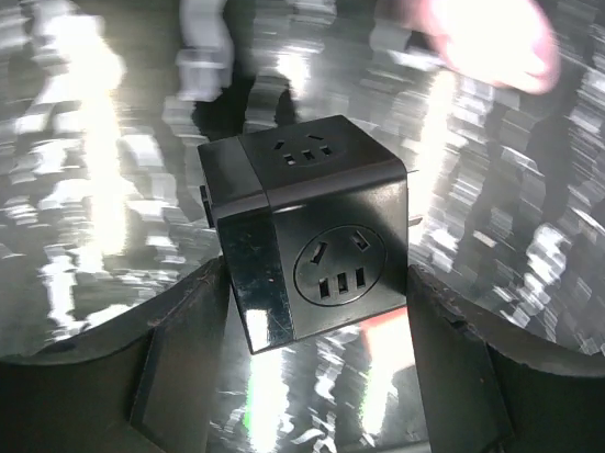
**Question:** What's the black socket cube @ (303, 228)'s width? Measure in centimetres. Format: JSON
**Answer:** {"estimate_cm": 5.7}

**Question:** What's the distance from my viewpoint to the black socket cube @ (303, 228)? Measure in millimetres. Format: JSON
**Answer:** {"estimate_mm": 123}

